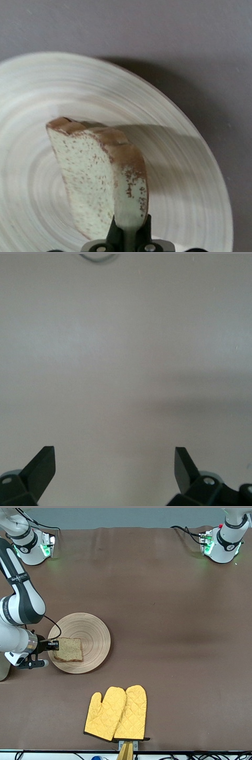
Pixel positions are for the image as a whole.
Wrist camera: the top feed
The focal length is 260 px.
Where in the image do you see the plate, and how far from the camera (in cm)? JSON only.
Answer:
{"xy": [1, 173], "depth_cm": 29.3}

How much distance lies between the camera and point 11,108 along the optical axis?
0.848ft

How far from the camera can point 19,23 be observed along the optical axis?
0.264 metres

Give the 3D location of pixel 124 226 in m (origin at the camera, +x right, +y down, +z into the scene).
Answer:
(0.000, 0.053, 0.134)

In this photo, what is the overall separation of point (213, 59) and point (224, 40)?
1.7 centimetres

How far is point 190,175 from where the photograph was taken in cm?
20.3

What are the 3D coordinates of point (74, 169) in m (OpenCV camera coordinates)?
(-0.041, 0.034, 0.209)

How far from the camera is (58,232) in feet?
0.969

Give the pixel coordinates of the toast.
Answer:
[109, 181]

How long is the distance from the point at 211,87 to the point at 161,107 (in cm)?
5.4

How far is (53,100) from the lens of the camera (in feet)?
0.795

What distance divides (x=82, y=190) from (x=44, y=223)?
11.8 centimetres

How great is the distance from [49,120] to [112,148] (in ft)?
0.395

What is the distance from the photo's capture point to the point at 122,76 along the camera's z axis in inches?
7.93

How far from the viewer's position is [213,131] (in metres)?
0.223

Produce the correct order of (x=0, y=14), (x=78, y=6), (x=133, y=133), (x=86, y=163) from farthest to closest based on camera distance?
(x=0, y=14) → (x=78, y=6) → (x=133, y=133) → (x=86, y=163)

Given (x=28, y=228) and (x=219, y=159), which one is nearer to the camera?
(x=219, y=159)

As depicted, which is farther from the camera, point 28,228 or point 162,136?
point 28,228

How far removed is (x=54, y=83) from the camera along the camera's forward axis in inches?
9.17
